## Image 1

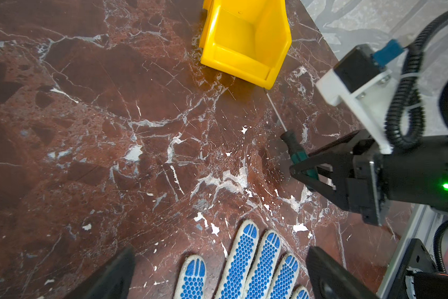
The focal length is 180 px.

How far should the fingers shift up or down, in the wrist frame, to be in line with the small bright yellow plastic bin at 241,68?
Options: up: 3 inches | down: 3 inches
up: 3 inches
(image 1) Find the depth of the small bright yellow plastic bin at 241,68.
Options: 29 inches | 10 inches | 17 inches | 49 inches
10 inches
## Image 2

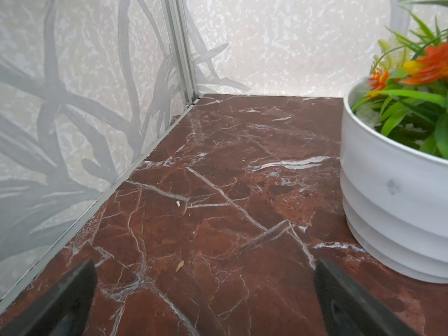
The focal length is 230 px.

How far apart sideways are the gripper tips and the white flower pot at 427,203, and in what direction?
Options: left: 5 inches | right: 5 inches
right: 5 inches
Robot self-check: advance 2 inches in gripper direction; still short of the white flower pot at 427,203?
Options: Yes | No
No
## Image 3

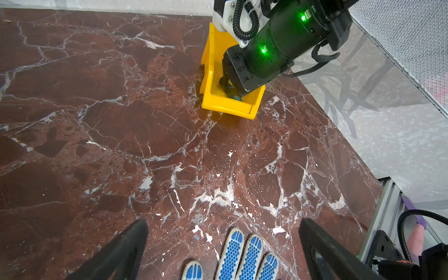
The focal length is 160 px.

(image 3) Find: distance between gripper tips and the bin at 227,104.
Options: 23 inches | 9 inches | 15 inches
9 inches
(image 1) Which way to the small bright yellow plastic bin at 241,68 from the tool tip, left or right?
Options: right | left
right
